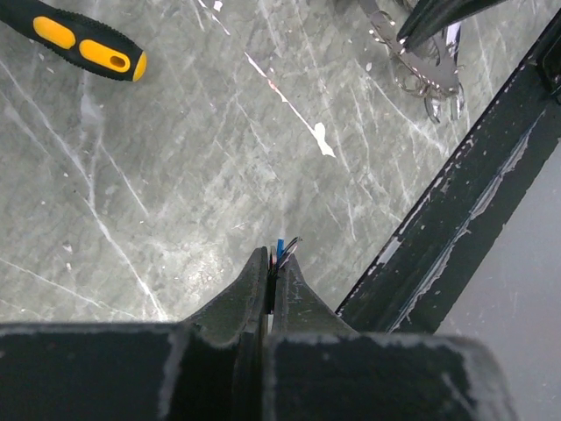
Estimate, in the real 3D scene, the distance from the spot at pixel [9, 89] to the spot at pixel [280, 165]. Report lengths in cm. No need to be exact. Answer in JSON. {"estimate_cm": 19}
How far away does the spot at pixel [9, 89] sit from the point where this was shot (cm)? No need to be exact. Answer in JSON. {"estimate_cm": 24}
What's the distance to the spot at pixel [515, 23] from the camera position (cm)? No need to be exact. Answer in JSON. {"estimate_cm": 42}
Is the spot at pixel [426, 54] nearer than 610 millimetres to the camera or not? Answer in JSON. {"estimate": true}
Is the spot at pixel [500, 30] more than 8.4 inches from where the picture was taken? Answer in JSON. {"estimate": true}
